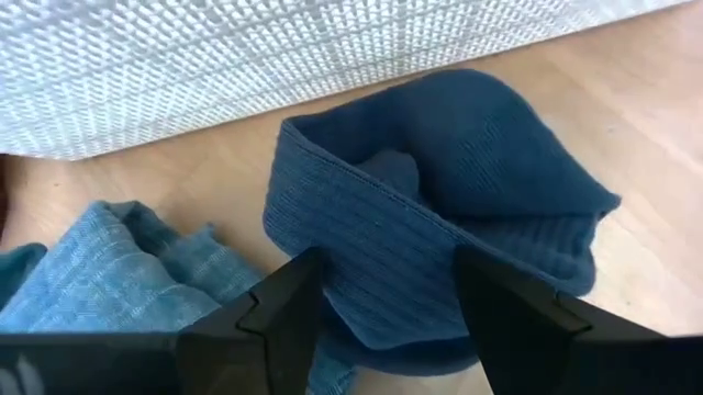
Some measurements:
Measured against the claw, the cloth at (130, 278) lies left.
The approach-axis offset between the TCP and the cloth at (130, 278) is 13 mm.
